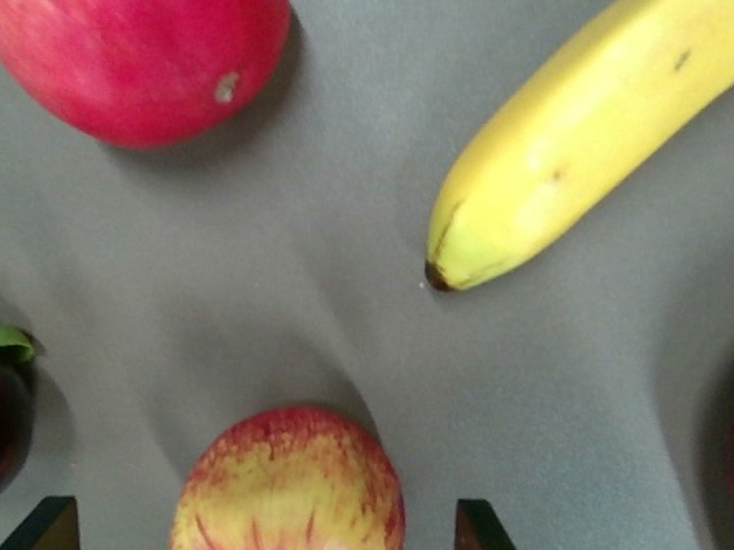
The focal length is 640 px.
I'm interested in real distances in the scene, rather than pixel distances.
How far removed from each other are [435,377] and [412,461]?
0.100 ft

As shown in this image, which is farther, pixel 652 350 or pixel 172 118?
pixel 652 350

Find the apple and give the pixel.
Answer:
(288, 549)

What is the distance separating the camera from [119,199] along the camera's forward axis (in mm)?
211

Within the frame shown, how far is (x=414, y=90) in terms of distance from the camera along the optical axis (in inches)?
8.03

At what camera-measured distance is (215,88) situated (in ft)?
0.514

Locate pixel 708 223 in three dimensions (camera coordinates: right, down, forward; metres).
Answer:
(0.103, -0.015, 0.205)

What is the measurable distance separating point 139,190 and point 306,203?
0.057 m

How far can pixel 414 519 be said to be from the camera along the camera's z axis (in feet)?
0.722

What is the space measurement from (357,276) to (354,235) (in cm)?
1.4

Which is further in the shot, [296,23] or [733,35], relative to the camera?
[296,23]

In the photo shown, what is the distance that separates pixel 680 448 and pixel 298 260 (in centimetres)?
13.7

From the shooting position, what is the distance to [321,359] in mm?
215

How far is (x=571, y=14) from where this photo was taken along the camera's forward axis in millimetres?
200

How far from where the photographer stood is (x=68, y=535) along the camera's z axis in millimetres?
138

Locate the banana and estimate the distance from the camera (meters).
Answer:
[617, 128], 0.169 meters

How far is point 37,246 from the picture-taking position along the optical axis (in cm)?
21.5

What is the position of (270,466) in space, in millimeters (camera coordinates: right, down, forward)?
(-26, 51, 167)
